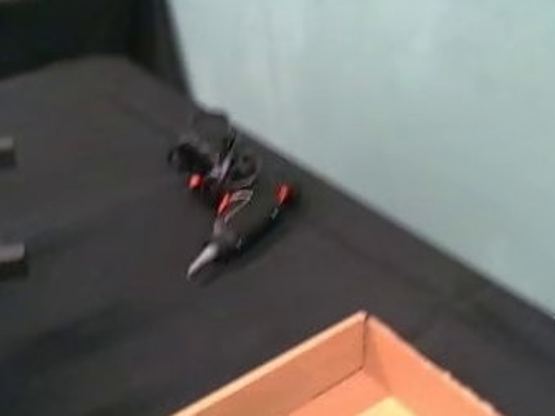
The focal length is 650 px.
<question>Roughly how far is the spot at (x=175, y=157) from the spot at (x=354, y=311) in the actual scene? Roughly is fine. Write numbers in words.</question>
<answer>One hundred ninety-one millimetres.</answer>
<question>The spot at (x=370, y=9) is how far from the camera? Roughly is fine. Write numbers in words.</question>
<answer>Eight hundred two millimetres.</answer>
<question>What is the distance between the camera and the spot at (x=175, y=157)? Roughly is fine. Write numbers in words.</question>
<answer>Five hundred six millimetres.</answer>
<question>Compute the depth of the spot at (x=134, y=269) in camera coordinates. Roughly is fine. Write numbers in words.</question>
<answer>Four hundred forty-seven millimetres.</answer>
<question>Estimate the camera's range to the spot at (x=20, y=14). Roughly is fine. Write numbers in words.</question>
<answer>One thousand fifty-two millimetres.</answer>
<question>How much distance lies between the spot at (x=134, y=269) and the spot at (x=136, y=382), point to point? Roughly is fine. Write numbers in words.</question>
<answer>One hundred three millimetres.</answer>
